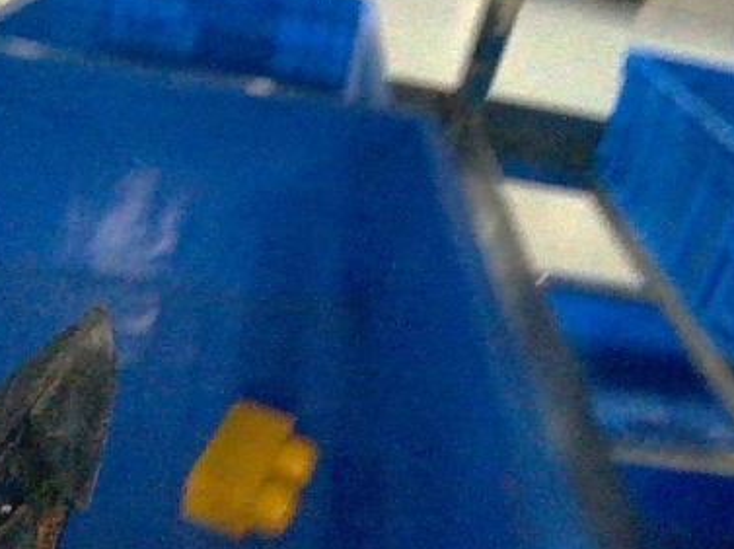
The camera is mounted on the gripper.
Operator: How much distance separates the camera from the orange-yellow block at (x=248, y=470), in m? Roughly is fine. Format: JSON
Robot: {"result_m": 0.43}
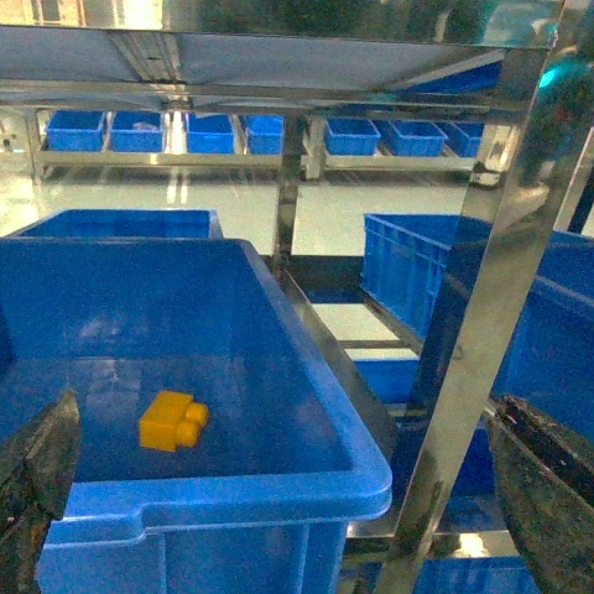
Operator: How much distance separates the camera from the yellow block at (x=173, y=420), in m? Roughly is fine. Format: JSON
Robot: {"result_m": 0.51}
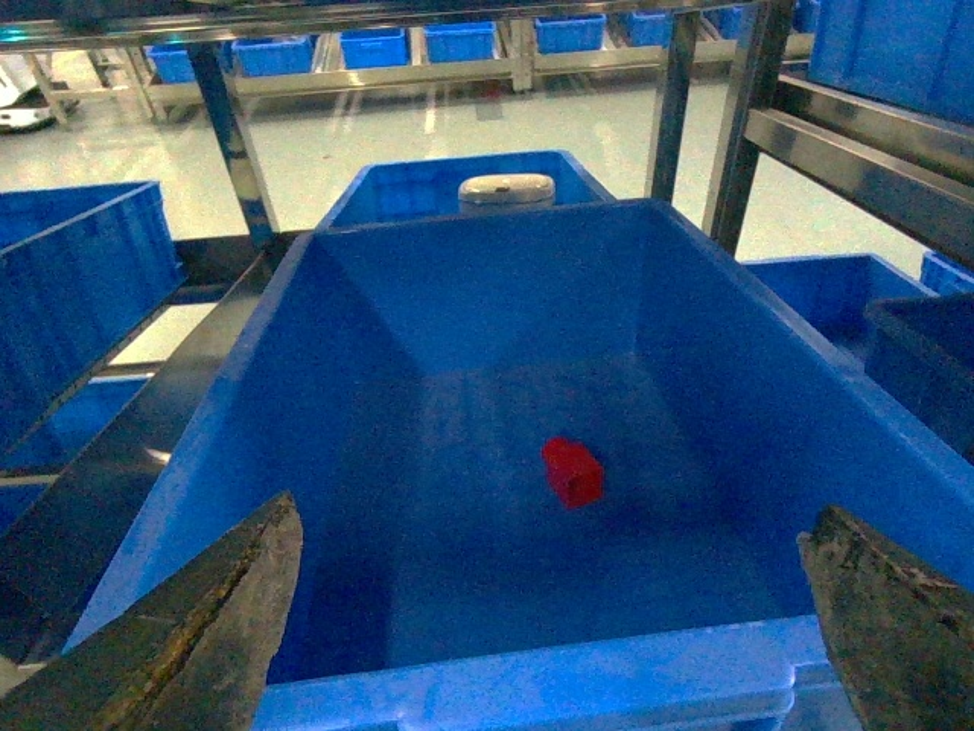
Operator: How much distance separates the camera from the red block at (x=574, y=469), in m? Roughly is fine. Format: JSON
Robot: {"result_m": 0.48}
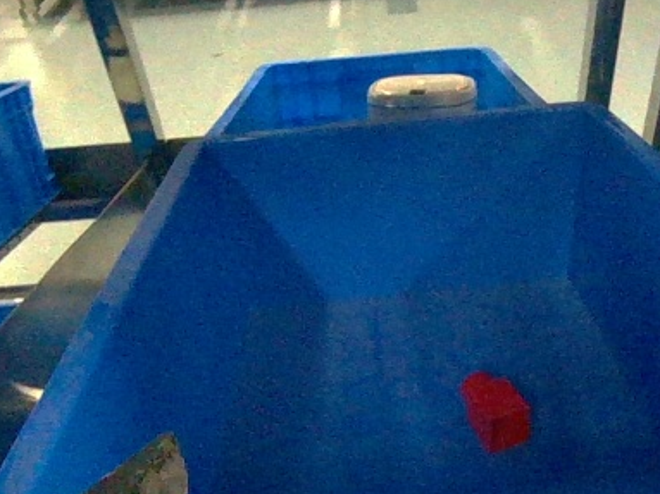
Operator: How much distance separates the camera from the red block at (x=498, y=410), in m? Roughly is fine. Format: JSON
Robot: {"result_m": 0.48}
